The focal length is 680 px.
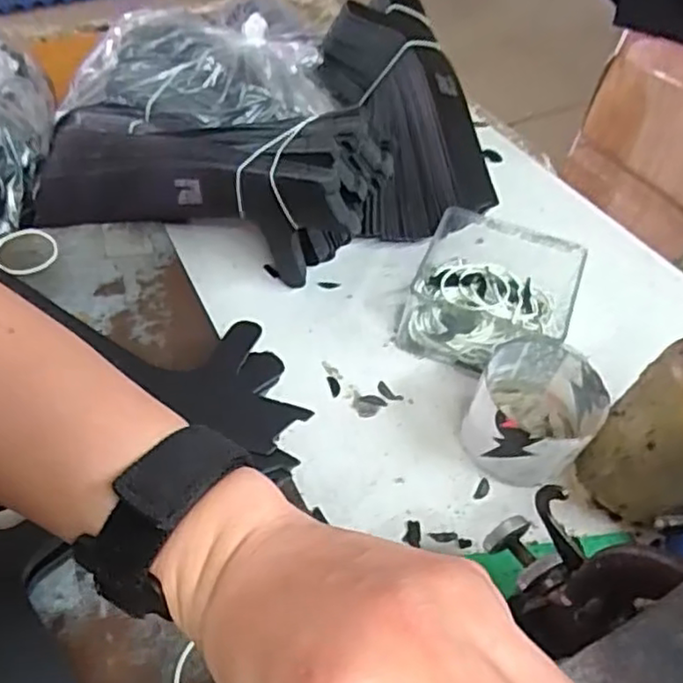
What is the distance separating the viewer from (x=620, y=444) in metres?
0.386

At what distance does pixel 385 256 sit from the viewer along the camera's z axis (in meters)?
0.533

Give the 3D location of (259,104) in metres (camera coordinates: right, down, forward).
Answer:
(-0.076, -0.202, 0.602)

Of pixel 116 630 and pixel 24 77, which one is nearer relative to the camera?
pixel 116 630

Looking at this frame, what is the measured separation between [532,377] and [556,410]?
0.085 feet

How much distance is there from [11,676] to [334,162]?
33.8cm

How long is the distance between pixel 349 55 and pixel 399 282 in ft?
0.707

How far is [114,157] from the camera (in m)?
0.476

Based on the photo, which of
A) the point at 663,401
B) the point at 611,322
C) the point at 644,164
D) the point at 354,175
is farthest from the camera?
the point at 644,164

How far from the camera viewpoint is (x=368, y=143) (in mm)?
469

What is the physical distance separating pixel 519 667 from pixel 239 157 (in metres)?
0.379

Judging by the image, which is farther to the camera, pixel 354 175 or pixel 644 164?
pixel 644 164

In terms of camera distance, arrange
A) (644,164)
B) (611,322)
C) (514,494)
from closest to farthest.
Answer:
1. (514,494)
2. (611,322)
3. (644,164)

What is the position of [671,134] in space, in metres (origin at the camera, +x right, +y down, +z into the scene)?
(0.646, -0.409, 1.535)

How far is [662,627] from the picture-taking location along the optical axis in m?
0.220

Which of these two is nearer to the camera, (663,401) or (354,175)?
(663,401)

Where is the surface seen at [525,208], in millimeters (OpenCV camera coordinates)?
(147, -108, 611)

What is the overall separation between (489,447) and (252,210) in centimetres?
22.4

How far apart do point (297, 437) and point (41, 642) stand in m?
0.182

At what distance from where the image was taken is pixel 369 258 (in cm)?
52.9

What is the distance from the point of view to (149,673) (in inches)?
11.91

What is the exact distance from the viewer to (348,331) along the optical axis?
47.6cm

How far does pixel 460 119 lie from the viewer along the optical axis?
0.583 metres
